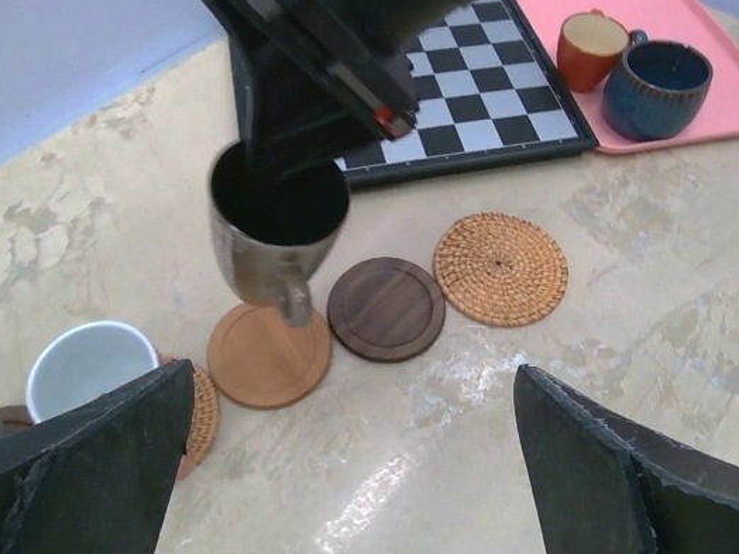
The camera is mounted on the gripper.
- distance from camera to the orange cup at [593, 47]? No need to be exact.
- approximately 20 inches
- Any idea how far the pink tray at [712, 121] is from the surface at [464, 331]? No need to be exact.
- approximately 14 inches
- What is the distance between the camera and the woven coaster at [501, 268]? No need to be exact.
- approximately 17 inches
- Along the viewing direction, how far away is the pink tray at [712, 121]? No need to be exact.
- approximately 21 inches
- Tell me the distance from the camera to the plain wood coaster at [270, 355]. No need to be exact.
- approximately 16 inches
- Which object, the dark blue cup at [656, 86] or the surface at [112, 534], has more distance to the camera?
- the dark blue cup at [656, 86]
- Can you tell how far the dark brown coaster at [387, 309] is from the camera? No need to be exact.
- approximately 16 inches
